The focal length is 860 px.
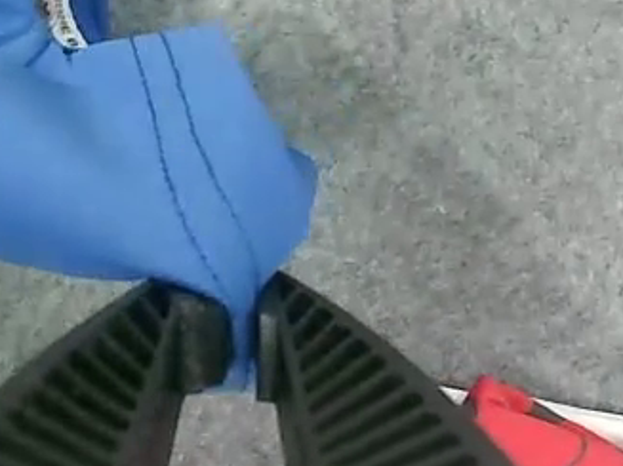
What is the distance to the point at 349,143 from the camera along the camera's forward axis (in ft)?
0.983

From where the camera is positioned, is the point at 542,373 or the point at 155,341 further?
the point at 542,373

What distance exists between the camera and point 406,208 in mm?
314

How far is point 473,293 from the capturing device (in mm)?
331

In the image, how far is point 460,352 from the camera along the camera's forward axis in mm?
336

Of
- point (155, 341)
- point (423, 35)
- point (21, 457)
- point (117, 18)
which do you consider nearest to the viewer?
point (21, 457)

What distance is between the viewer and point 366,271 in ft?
1.032

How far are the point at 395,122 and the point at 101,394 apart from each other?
21.6 centimetres

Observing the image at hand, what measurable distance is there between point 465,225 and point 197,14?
127mm

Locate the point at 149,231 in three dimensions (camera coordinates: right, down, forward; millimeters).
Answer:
(-25, 0, 130)

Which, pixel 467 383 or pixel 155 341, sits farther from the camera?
pixel 467 383

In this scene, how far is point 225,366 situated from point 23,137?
0.150ft

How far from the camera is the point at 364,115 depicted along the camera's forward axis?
29.9cm

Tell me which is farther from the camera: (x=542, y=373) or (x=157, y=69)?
(x=542, y=373)

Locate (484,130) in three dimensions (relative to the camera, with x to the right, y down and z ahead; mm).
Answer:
(64, -38, 316)

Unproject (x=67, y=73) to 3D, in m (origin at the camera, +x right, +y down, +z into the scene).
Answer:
(-0.038, -0.025, 0.132)

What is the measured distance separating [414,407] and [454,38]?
0.735ft

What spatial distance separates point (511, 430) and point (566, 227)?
0.081 m

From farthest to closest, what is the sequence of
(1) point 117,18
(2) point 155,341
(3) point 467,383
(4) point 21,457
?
(3) point 467,383 → (1) point 117,18 → (2) point 155,341 → (4) point 21,457

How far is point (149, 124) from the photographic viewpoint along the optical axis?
0.132 meters

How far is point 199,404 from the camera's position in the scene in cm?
30.4

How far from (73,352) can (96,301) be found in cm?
18.1

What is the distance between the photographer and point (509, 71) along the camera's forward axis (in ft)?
1.030
